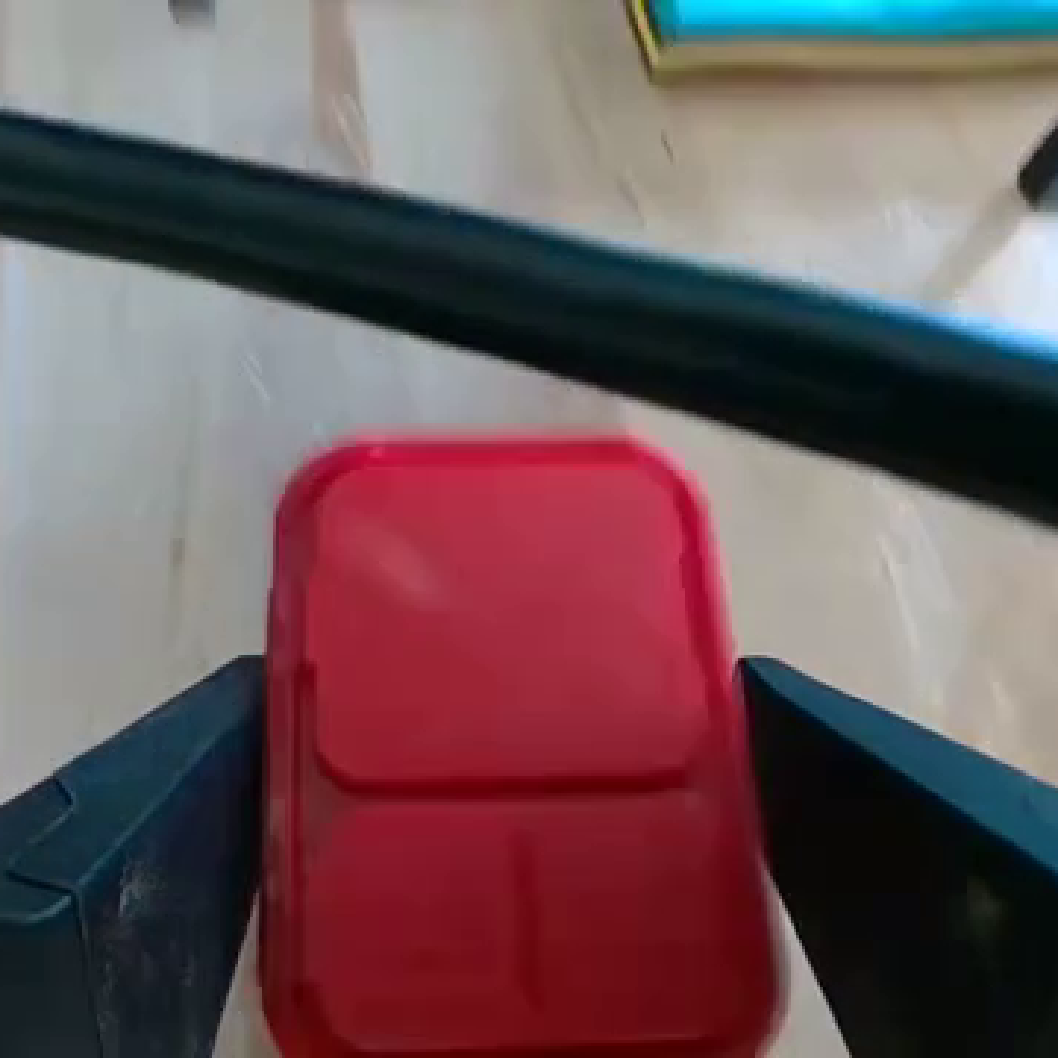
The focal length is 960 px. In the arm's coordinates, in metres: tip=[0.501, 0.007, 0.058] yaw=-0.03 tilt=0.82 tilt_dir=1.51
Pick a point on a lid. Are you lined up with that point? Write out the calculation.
Lid: pixel (318, 739)
Spot straight below the gripper: (508, 695)
Offset right in the picture ≈ -0.020 m
Offset up in the picture ≈ -0.009 m
Picture right, in the arm's axes = (cos(yaw), sin(yaw)) = (cos(-0.03), sin(-0.03)) = (1.000, -0.030)
Picture up, in the arm's axes = (-sin(yaw), cos(yaw)) = (0.030, 1.000)
Move = offset right × picture right + offset up × picture up = -0.020 × (1.000, -0.030) + (-0.009) × (0.030, 1.000) = (-0.020, -0.008) m
Goal = tip + move = (0.501, 0.007) + (-0.020, -0.008) = (0.481, -0.001) m
Length of the move = √((-0.020)² + (-0.008)²) = 0.022 m
Lined up (within 0.02 m)? 0.022 ≥ 0.02, so no
